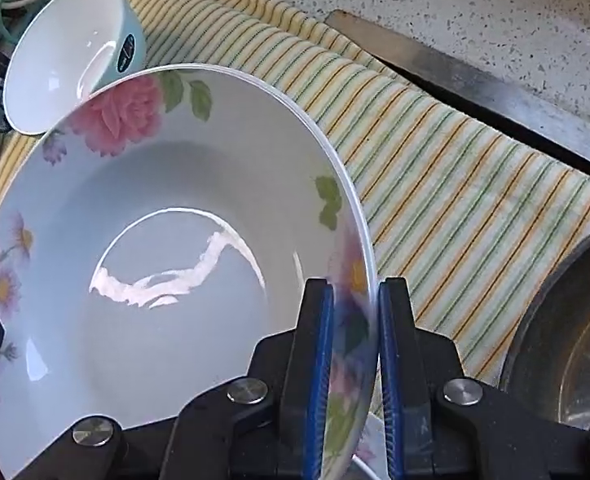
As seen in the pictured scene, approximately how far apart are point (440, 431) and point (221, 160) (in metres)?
0.122

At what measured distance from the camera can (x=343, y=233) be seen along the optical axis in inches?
5.29

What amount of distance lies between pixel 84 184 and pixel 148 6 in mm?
206

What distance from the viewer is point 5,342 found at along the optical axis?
18.9 cm

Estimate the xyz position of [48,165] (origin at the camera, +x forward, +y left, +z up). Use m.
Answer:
(0.194, 0.105, 0.028)

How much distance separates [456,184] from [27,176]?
19.6 cm

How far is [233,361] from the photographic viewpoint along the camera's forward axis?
0.168 meters

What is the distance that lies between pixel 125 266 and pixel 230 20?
7.47 inches

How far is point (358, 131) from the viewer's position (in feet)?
0.834

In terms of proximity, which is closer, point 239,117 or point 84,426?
point 84,426

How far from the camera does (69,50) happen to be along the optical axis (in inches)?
12.02

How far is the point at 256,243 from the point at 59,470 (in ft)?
0.371

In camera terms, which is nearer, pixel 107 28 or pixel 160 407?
pixel 160 407

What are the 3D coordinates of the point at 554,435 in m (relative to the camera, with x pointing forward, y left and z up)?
(0.070, -0.040, -0.033)

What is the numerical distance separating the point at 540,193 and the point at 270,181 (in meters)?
0.132

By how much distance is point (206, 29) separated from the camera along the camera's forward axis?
0.309m

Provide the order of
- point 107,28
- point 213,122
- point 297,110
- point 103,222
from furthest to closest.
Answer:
1. point 107,28
2. point 103,222
3. point 213,122
4. point 297,110

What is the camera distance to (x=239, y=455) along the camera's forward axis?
0.239ft

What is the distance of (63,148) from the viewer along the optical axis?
0.630 ft

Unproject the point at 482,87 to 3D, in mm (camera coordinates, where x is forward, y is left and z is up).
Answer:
(260, -106, 85)

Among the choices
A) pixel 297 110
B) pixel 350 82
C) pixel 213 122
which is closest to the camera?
pixel 297 110

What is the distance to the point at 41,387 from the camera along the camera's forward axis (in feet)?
0.613
